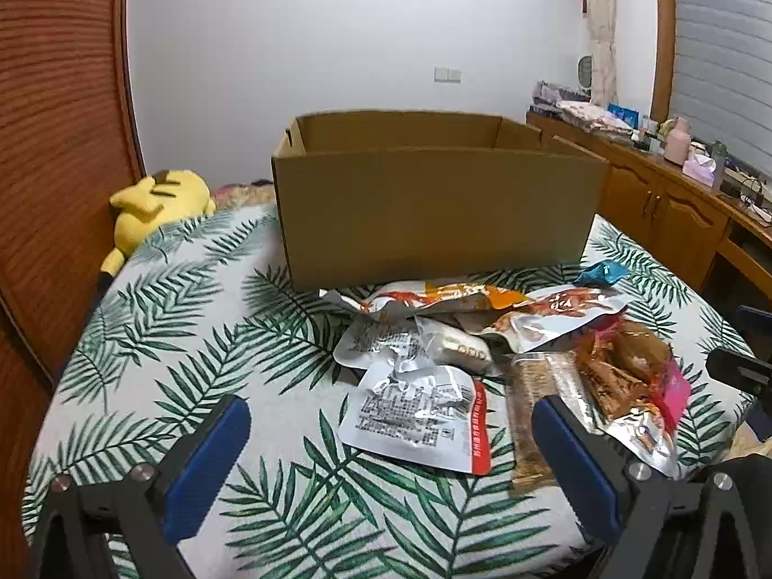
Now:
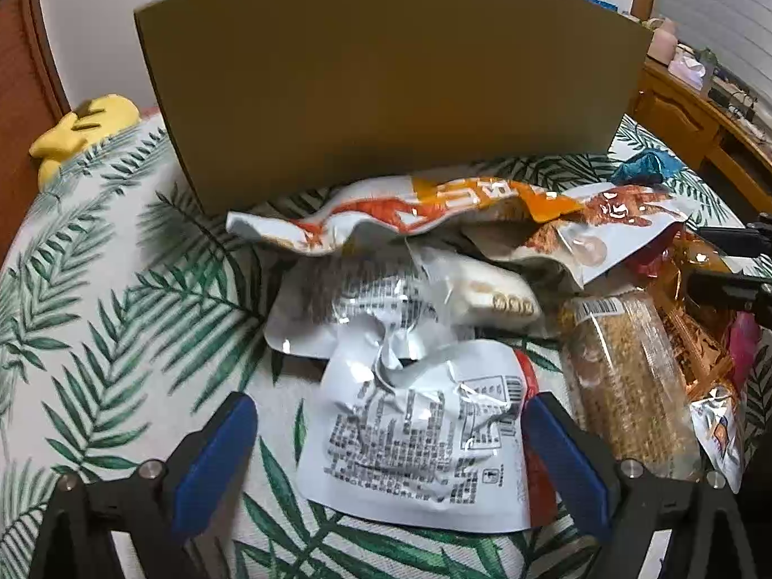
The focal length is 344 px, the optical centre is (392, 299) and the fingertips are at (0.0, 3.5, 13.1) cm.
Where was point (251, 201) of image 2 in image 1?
[325, 287]
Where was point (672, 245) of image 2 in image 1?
[612, 327]
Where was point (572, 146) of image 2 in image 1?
[547, 260]
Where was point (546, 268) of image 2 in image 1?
[501, 340]
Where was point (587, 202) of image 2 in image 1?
[541, 300]
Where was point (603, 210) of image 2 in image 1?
[551, 306]
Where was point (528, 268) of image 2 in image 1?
[491, 340]
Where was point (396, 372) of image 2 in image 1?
[401, 374]
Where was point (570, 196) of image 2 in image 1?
[531, 296]
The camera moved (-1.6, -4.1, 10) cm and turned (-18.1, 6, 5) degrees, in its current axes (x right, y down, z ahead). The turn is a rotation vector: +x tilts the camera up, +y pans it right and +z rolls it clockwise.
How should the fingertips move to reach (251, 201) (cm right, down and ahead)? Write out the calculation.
In image 1: (325, 287)
Lens distortion: too large to triangulate
Depth: about 17.1 cm
Right of the camera: about -7.7 cm
Down from the camera: about -5.4 cm
From the fingertips = (right, down, depth) - fingertips = (-7.7, -5.4, 17.1) - (0.0, 3.5, 13.1) = (-7.7, -8.9, 4.0) cm
Would the fingertips close on that exact spot? no
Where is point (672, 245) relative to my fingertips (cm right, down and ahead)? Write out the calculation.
In image 1: (612, 327)
Lens distortion: too large to triangulate
Depth: about 14.4 cm
Right of the camera: about 15.8 cm
Down from the camera: about -3.0 cm
From the fingertips = (right, down, depth) - fingertips = (15.8, -3.0, 14.4) - (0.0, 3.5, 13.1) = (15.8, -6.5, 1.3) cm
Would the fingertips close on that exact spot? no
